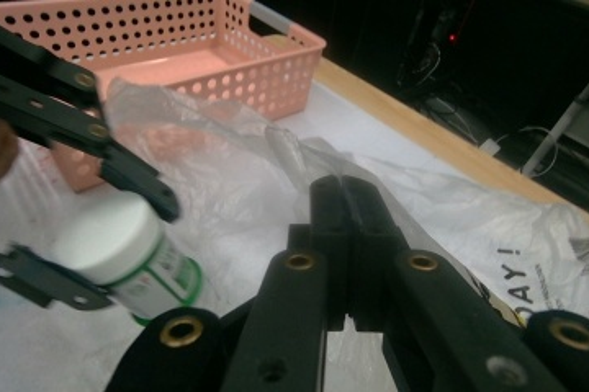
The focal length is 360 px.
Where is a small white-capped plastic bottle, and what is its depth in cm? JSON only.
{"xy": [113, 247], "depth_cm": 12.9}
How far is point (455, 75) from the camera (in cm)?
173.7
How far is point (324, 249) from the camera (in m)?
0.082
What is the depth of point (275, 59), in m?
0.344
